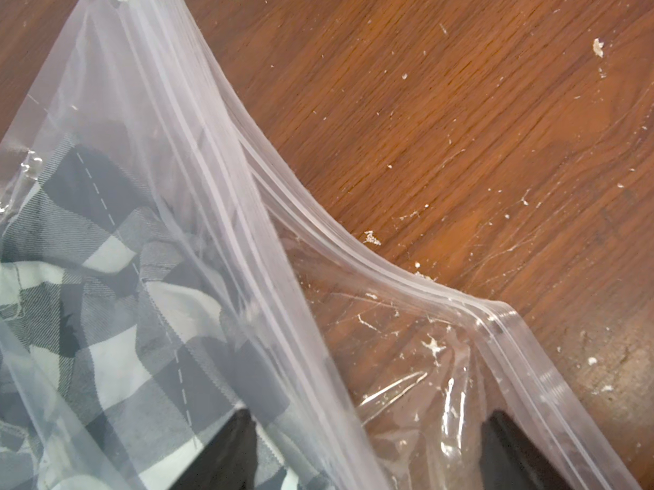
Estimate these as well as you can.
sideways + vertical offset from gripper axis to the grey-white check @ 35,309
7.8 in left, 2.4 in down.
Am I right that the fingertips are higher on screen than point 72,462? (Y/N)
Y.
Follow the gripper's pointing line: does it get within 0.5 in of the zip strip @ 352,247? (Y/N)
N.
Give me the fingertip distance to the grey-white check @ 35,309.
9.1 in.
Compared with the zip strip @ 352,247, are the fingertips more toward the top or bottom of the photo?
Bottom.
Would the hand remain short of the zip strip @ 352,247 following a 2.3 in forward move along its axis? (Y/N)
Y.
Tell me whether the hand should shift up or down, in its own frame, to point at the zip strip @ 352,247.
Down.
